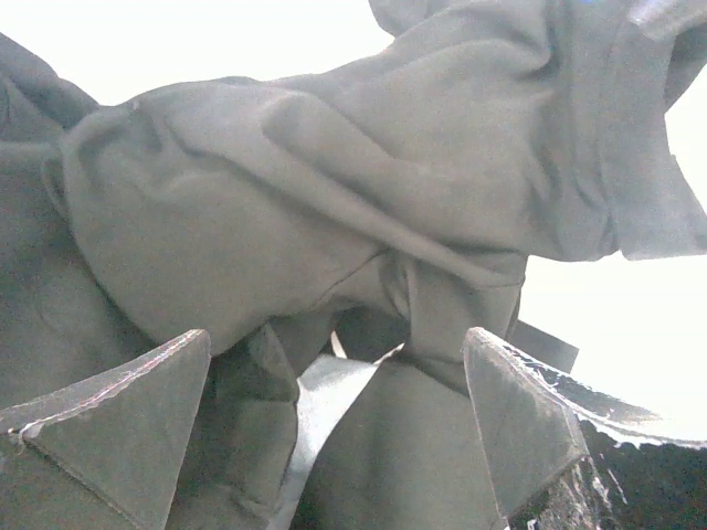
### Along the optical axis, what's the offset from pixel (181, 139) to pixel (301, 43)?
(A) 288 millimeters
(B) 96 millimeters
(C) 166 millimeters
C

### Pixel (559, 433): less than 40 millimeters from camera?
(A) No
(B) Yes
A

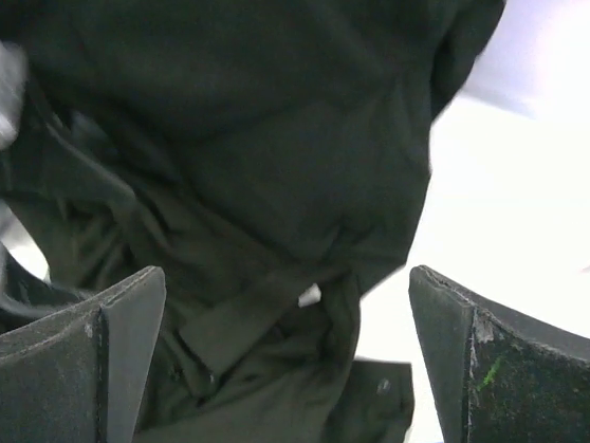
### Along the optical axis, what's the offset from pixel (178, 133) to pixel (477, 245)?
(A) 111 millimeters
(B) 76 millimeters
B

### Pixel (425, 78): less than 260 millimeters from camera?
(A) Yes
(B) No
B

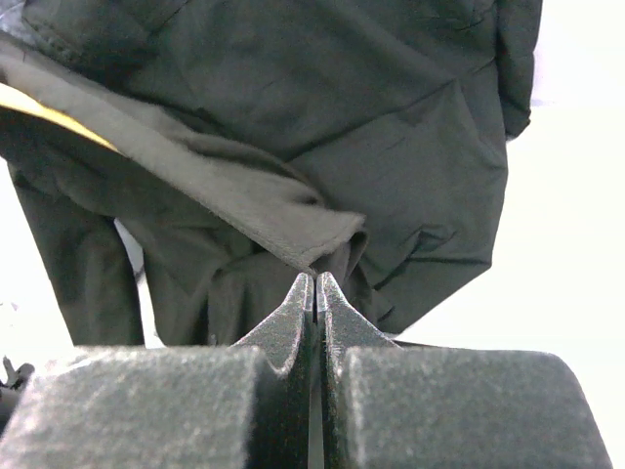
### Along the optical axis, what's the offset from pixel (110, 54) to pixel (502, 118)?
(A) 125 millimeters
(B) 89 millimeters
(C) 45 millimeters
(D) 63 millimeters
B

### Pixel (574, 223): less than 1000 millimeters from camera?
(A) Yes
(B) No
A

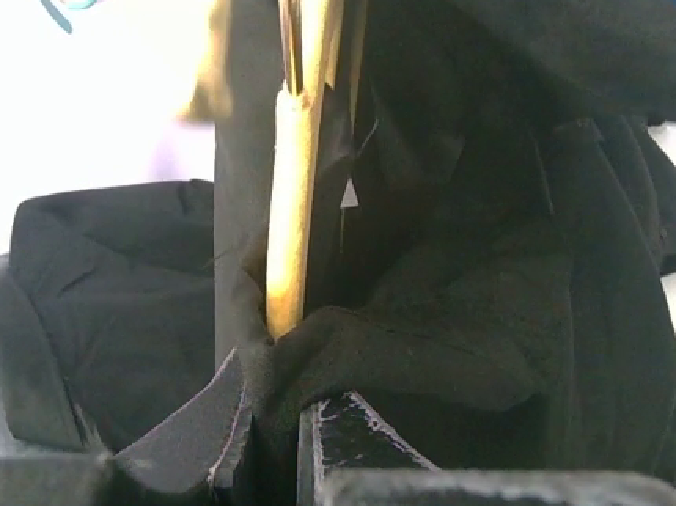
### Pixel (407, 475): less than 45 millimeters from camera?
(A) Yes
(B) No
A

